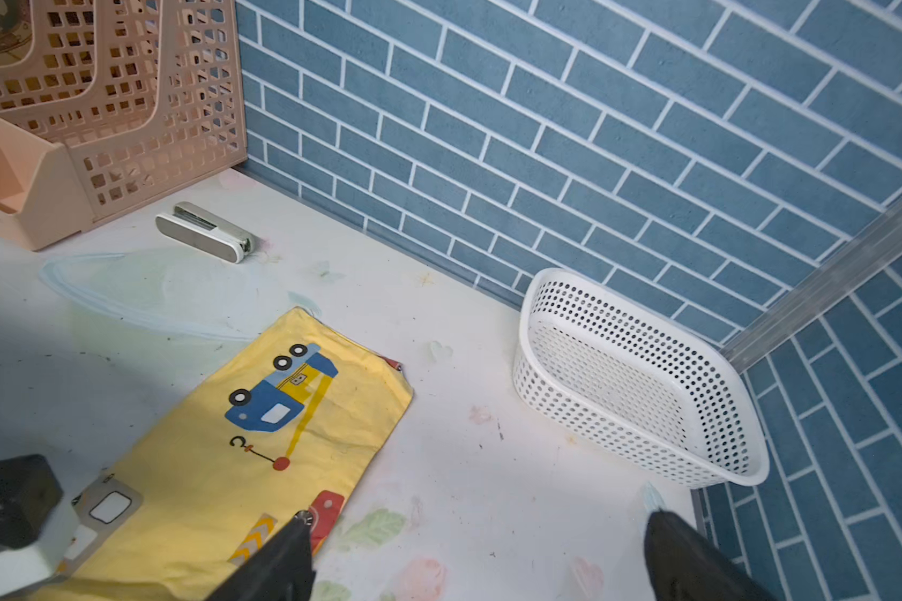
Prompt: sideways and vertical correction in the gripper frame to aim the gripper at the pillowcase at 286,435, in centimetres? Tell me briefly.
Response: Shift 18.8 cm to the left and 17.0 cm down.

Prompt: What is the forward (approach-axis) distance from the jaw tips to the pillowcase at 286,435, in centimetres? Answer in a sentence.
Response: Projected onto the approach axis, the distance from the fingertips to the pillowcase at 286,435 comes to 21.3 cm.

